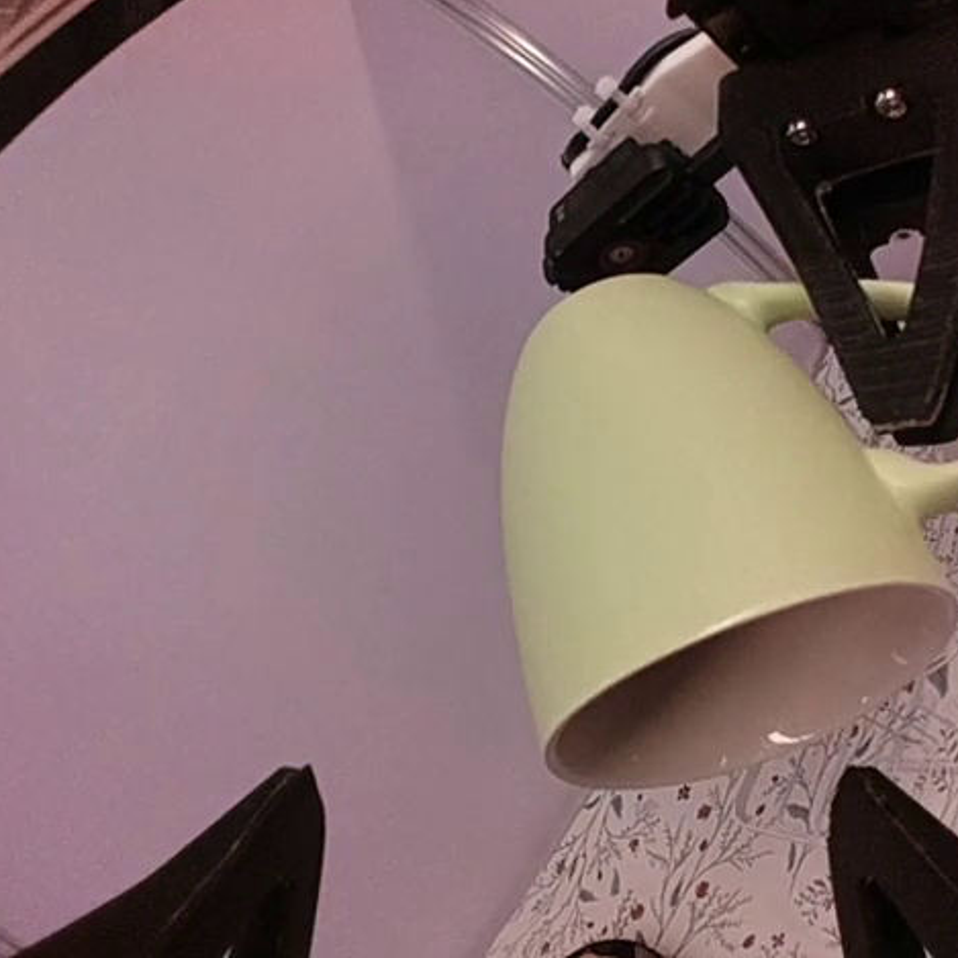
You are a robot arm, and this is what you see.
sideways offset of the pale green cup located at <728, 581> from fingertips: Right 22 millimetres.
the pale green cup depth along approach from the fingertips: 20 millimetres.
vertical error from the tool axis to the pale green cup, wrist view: Up 28 millimetres.
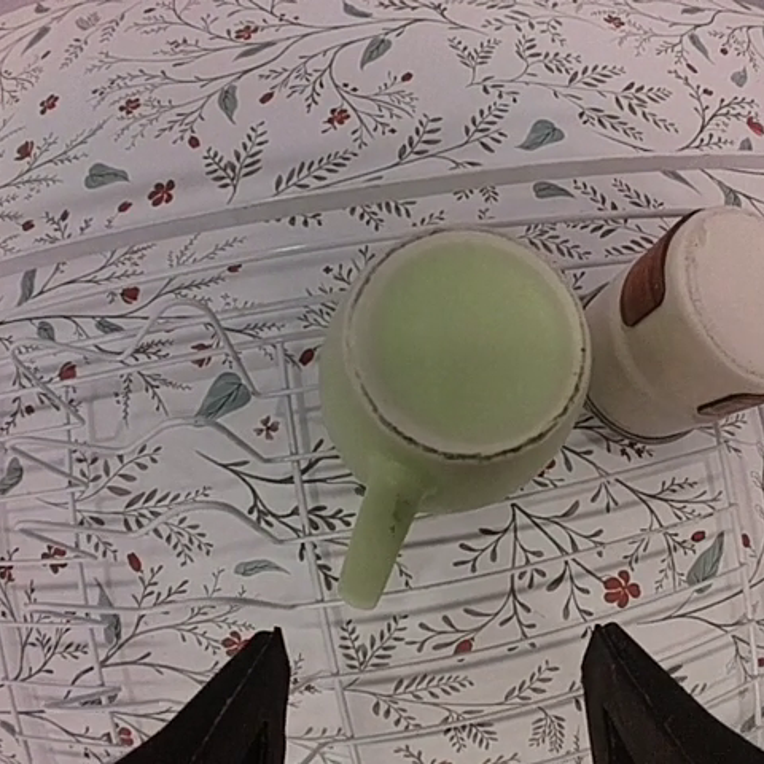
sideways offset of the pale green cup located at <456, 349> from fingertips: Right 5 millimetres.
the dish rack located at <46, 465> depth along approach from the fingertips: 124 millimetres.
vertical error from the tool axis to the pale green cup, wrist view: Up 42 millimetres.
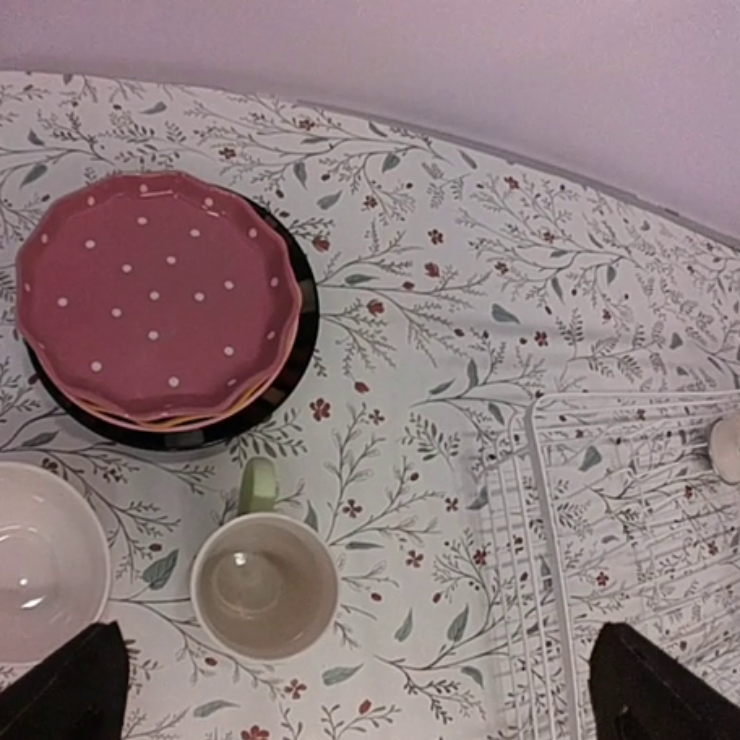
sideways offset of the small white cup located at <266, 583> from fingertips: Left 54 millimetres.
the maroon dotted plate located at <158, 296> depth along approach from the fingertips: 284 millimetres.
